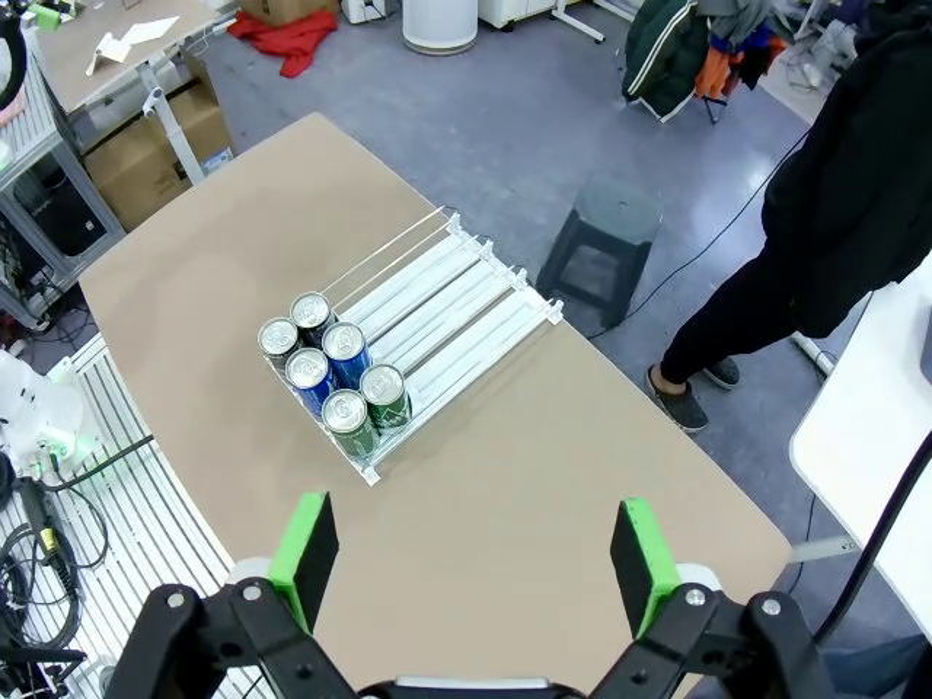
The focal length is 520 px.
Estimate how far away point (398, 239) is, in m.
0.848
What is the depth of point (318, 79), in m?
2.305
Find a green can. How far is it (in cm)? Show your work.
Pixel: (383, 389)
Edges: (368, 402), (406, 391)
Apparent span = sqrt((406 - 368)^2 + (402 - 391)^2) = 40 px
Actual span: about 4.5 cm
Depth = focal length * actual span / apparent span = 520 * 4.5 / 40 = 58.5 cm
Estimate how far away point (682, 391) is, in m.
1.627
